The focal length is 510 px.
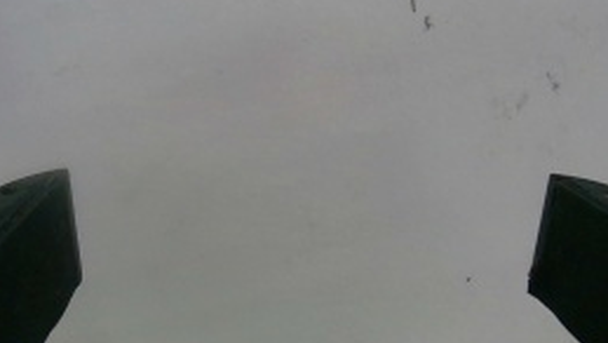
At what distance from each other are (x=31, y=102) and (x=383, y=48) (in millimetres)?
133

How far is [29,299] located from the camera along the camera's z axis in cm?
7.5

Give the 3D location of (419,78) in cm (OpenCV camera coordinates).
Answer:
(4.2, -3.4, 19.2)

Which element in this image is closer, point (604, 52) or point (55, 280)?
point (55, 280)

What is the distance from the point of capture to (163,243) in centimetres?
19.6

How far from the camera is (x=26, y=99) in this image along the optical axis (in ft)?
0.594

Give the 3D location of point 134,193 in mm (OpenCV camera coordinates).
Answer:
(-65, 9, 191)

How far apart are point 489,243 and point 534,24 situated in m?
0.083

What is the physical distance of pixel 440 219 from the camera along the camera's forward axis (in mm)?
202

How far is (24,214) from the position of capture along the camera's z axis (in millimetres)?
75

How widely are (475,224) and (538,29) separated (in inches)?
2.96

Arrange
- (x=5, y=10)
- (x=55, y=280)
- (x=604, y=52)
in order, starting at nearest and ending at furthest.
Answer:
(x=55, y=280) → (x=5, y=10) → (x=604, y=52)

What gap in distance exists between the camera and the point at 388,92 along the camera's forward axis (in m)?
0.192

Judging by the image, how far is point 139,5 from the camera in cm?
17.8

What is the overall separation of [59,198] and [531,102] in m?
0.171

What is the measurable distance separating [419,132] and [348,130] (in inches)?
1.04

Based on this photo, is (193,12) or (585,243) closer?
(585,243)

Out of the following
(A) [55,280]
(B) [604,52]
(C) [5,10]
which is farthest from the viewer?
(B) [604,52]

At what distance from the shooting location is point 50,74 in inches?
7.09

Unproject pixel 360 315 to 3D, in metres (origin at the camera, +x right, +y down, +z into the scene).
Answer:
(0.022, 0.057, 0.207)

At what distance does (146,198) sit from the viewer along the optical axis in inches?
7.55

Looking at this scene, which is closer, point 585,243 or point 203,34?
point 585,243

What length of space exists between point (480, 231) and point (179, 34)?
136mm
